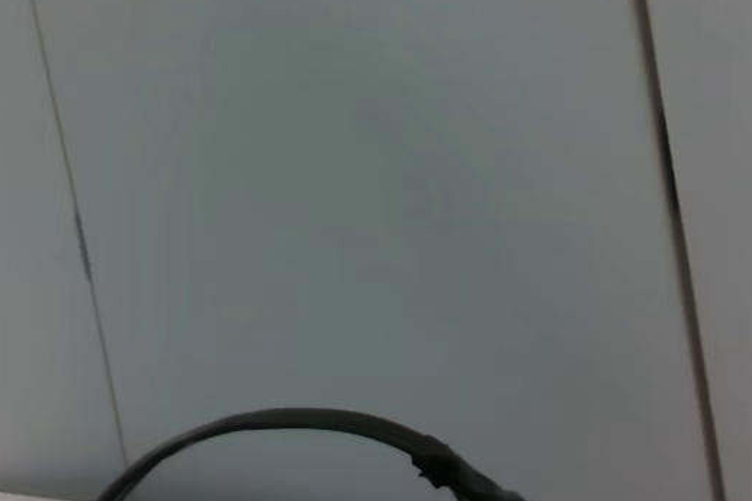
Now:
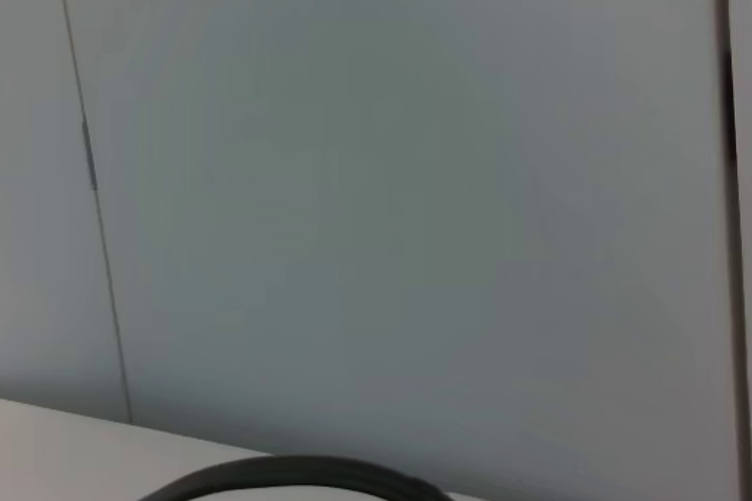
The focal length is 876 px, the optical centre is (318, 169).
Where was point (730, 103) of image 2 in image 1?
[670, 158]
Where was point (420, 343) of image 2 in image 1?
[408, 404]
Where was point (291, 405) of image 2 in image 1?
[289, 477]
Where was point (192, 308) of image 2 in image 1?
[188, 387]
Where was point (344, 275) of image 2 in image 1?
[332, 343]
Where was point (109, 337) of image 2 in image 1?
[109, 422]
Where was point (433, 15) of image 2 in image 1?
[395, 94]
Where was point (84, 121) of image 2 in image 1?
[76, 213]
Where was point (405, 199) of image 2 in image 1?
[384, 266]
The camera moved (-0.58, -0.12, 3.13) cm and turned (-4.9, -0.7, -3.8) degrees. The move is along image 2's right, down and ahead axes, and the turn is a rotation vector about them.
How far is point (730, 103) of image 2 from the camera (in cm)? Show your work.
Same point in image 1: (670, 158)
Lens distortion: small
With the camera's turn undone = (670, 158) rotated by (4.9, 0.7, 3.8) degrees = (686, 107)
Parallax in x = 686 - 730 = -44 px
Pixels from centre = 686 - 318 = 368 px
Depth = (focal length · move right - pixels from centre · move ahead) / parallax = (876 · (-0.58) - 368 · 3.13) / (-44) = (-508.08 - 1151.84) / (-44) = -1659.92 / (-44) = 37.7 cm
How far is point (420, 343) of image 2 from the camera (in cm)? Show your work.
Same point in image 1: (408, 404)
Lens distortion: small
With the camera's turn undone = (408, 404) rotated by (4.9, 0.7, 3.8) degrees = (404, 331)
Parallax in x = 404 - 420 = -16 px
Pixels from centre = 404 - 318 = 86 px
Depth = (focal length · move right - pixels from centre · move ahead) / parallax = (876 · (-0.58) - 86 · 3.13) / (-16) = (-508.08 - 269.18) / (-16) = -777.26 / (-16) = 48.6 cm
